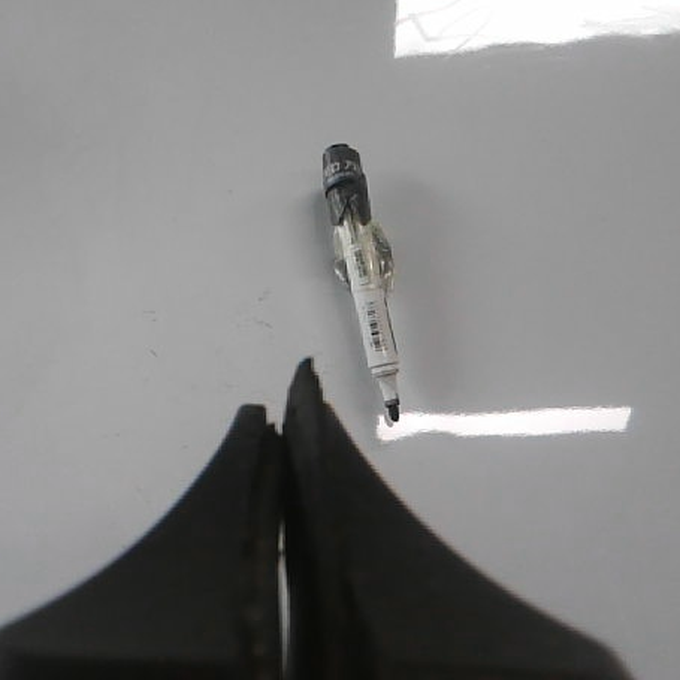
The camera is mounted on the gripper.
| fingertip plane to the marker pen | 231 millimetres. |
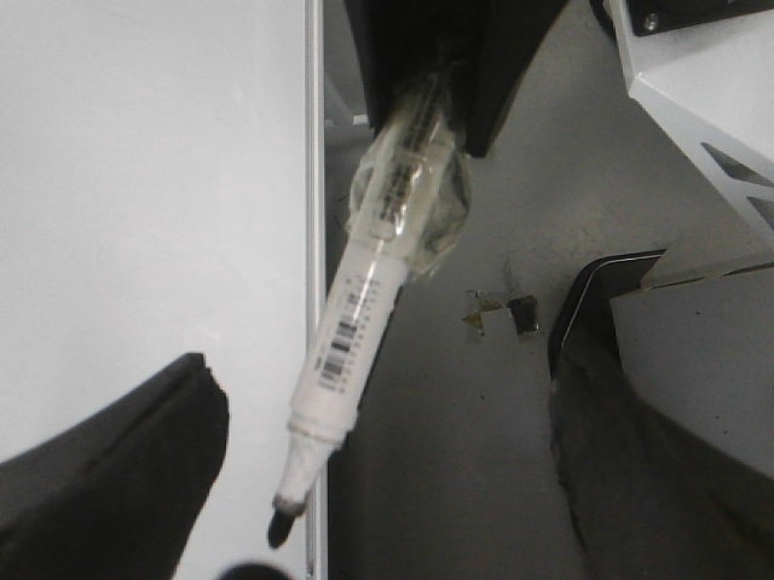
| fingertip plane to the marker at (357, 328) | 19 millimetres. |
